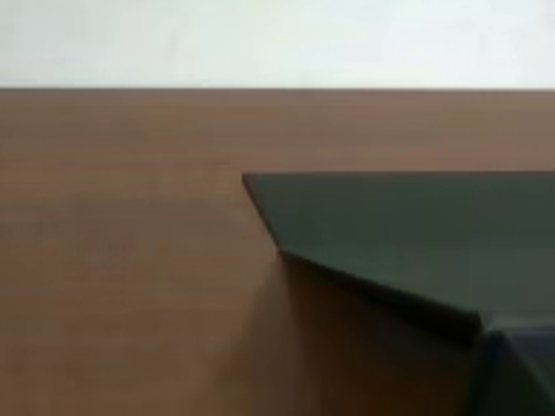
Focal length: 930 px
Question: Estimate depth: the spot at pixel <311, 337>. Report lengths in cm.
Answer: Depth: 42.9 centimetres.

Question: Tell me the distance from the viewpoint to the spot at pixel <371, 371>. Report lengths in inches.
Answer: The depth is 16.4 inches.

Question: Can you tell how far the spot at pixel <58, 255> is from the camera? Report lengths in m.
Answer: That's 0.453 metres.

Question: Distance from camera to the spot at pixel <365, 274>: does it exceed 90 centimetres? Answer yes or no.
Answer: No.

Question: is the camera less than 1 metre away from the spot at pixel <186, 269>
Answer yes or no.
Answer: Yes.

